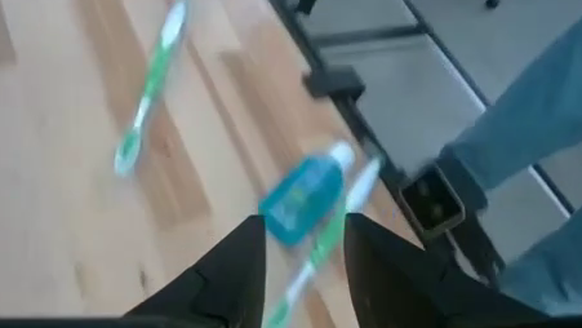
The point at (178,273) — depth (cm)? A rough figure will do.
I'd say 25 cm.
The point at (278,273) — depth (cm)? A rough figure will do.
I'd say 28 cm.
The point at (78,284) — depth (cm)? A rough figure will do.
I'd say 23 cm.
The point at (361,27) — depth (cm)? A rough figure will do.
I'd say 190 cm.
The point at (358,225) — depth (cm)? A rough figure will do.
I'd say 10 cm.
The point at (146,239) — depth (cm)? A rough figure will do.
I'd say 26 cm.
